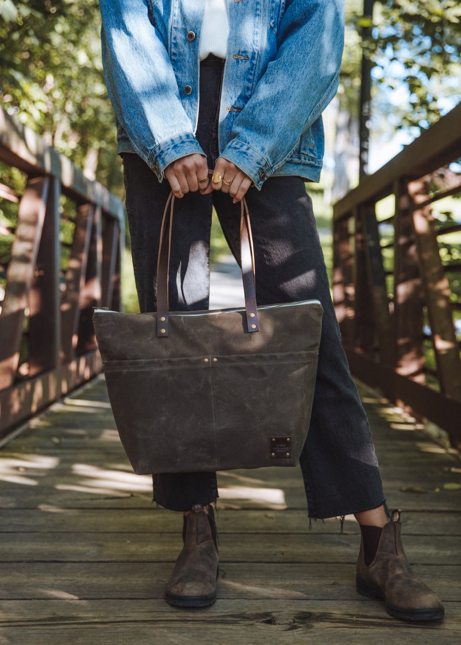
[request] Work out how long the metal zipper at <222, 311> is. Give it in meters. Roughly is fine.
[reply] 0.4
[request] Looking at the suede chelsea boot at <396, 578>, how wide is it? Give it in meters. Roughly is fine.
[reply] 0.1
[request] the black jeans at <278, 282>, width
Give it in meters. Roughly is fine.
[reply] 0.4
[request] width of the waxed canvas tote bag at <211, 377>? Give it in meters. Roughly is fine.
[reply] 0.4
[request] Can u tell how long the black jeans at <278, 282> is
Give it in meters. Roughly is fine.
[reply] 1.0
